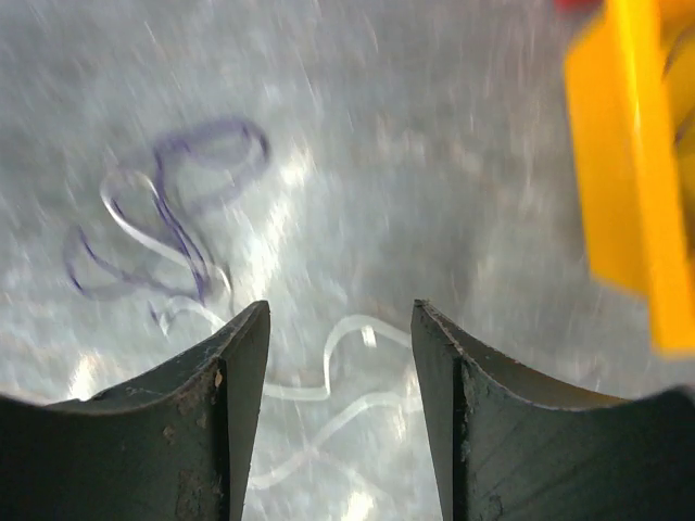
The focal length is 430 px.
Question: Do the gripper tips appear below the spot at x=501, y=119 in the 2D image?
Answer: yes

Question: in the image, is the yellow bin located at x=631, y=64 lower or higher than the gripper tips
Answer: higher

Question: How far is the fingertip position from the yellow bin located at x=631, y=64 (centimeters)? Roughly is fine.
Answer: 11 cm

